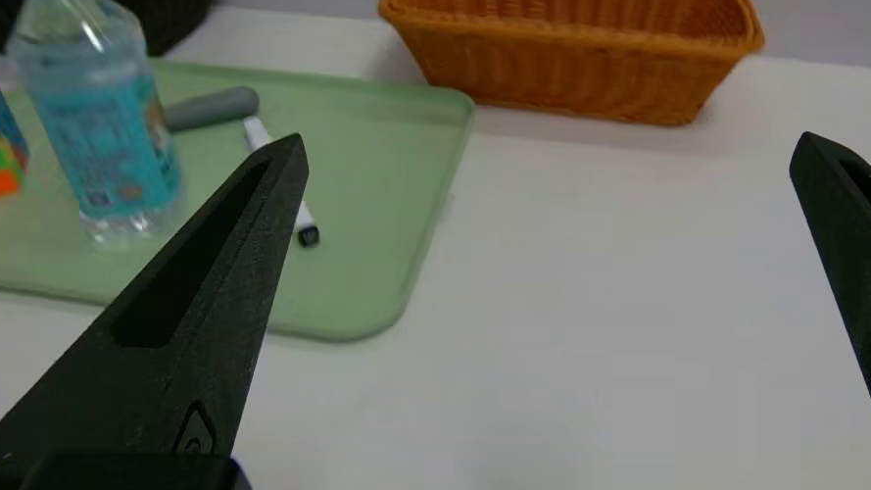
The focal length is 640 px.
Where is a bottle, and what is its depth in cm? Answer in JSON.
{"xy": [75, 41], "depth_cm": 31.7}
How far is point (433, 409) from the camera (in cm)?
30.1
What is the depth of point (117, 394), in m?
0.066
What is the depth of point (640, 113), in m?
0.511
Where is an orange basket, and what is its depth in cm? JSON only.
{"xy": [567, 33], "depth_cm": 45.5}
